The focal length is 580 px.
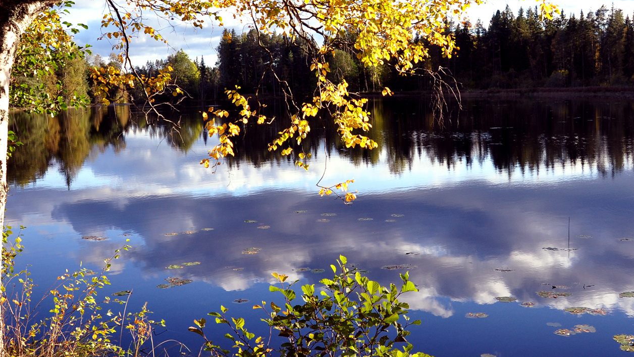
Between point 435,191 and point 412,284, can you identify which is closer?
point 412,284

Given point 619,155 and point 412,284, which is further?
point 619,155

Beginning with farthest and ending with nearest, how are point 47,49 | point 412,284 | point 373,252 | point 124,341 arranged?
point 373,252, point 124,341, point 47,49, point 412,284

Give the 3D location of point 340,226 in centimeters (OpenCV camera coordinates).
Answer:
(57, 116, 1434)

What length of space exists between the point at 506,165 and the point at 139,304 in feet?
55.4

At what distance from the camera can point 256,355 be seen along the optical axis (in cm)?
382

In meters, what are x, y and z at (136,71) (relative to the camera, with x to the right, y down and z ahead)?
(-1.69, -1.00, 5.42)

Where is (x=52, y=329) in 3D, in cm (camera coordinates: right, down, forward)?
(-300, 171, 670)

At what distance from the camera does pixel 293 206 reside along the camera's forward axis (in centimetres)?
1679

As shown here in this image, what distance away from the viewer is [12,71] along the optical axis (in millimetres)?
6158

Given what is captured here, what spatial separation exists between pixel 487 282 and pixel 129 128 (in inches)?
1932

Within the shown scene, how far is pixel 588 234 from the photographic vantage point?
42.5 ft

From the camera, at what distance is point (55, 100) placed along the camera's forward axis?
6.59 m

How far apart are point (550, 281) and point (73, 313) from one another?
25.1 feet

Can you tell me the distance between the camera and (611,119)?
127 feet

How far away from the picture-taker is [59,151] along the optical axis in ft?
105

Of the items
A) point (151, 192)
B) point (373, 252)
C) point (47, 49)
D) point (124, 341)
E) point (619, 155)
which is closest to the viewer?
point (47, 49)

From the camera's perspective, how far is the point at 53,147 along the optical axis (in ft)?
110

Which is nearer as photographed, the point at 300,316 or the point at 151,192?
the point at 300,316

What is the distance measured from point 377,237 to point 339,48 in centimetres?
836

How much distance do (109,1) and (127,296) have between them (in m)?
6.01

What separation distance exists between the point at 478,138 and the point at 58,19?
2726 centimetres

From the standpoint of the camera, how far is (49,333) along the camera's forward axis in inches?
294
